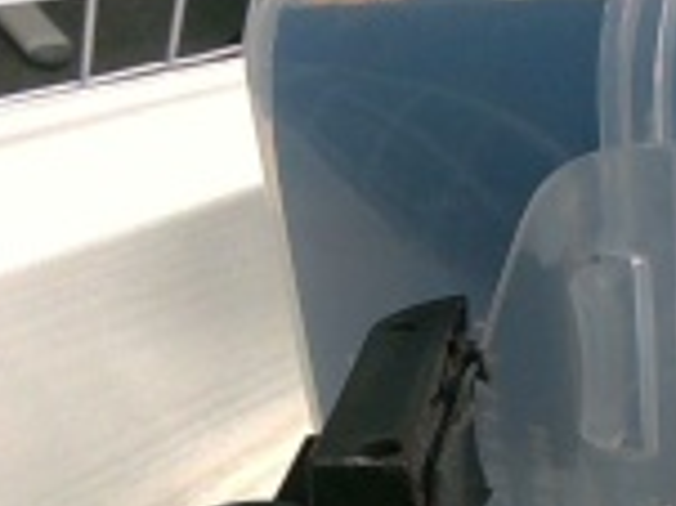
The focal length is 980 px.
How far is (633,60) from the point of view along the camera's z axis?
0.097 metres

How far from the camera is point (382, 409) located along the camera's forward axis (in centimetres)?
8.4

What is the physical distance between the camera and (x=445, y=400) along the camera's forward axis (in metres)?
0.090

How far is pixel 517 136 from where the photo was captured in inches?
4.85

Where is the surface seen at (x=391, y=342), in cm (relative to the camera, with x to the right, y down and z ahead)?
(0.6, 0.9, 10.0)

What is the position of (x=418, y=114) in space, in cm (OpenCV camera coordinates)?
(1.2, -1.9, 14.1)

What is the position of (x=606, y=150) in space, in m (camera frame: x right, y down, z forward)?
(0.028, -0.011, 0.101)

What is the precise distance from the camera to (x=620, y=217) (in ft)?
0.329

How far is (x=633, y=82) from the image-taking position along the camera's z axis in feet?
0.319

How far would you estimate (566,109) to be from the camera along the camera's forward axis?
0.114 m

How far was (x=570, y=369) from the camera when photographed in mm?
112

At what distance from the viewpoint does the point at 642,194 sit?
9.7 cm
